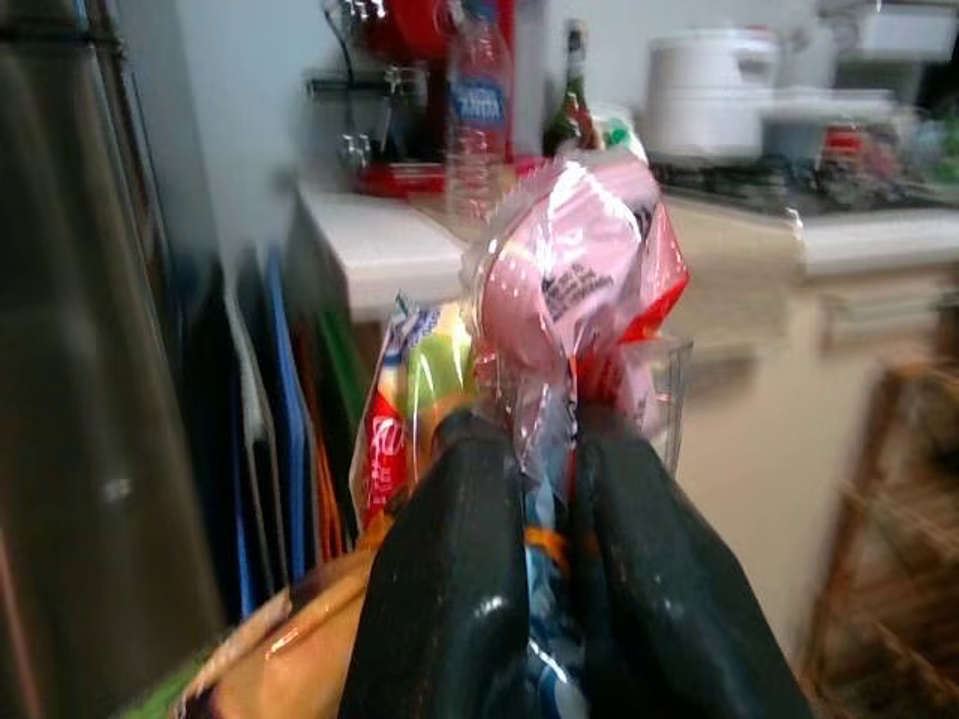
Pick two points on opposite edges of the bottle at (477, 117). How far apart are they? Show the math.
True size ≈ 6.3 cm
Opposite edges: (447, 115), (507, 120)
Apparent size = √((507 − 447)² + (120 − 115)²) = 60 px
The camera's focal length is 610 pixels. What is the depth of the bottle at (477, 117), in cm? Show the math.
Depth = focal length × true size / apparent size = 610 × 6.3 / 60 = 64.0 cm
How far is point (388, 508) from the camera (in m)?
0.110
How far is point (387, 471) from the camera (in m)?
0.115
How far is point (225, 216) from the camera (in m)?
0.864
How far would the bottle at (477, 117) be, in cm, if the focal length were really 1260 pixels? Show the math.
Depth = focal length × true size / apparent size = 1260 × 6.3 / 60 = 132.3 cm
